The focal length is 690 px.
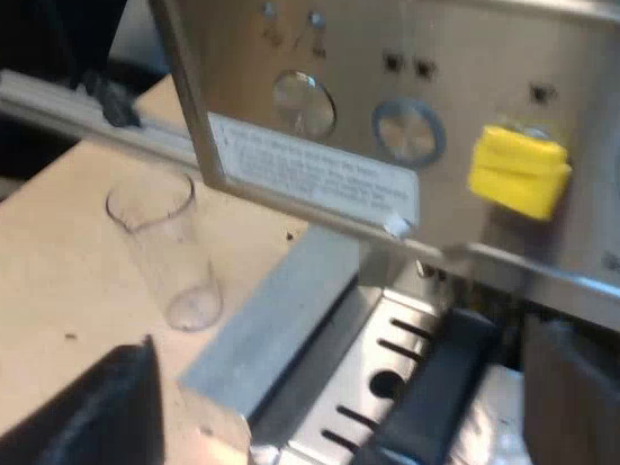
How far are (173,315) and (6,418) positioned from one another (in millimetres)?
121

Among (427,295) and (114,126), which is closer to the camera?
(427,295)

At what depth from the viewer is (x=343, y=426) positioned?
365 mm

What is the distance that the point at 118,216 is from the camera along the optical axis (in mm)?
440

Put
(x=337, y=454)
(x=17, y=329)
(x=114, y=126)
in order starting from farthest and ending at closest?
(x=114, y=126) → (x=17, y=329) → (x=337, y=454)

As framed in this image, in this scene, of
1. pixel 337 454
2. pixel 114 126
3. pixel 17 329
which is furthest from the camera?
pixel 114 126

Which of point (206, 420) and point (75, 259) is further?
point (75, 259)

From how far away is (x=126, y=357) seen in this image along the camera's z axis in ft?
0.332

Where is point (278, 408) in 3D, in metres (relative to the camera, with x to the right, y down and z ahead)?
(-0.017, 0.096, 0.379)

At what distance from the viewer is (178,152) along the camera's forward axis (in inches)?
24.64

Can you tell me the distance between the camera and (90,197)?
23.66 inches

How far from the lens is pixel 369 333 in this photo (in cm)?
40.6

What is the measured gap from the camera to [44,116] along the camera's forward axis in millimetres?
746

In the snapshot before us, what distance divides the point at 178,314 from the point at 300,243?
0.096 m

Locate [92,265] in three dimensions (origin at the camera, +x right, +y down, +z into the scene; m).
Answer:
(-0.168, 0.025, 0.542)

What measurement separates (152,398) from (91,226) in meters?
0.494

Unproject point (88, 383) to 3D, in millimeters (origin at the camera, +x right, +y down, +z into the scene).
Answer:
(-29, 20, 92)

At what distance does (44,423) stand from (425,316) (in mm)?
339

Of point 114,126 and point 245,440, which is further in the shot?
point 114,126

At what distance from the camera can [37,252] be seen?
55.9 centimetres

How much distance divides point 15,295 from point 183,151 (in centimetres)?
18.7

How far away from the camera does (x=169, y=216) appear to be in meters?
0.427

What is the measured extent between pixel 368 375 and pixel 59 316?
247 mm
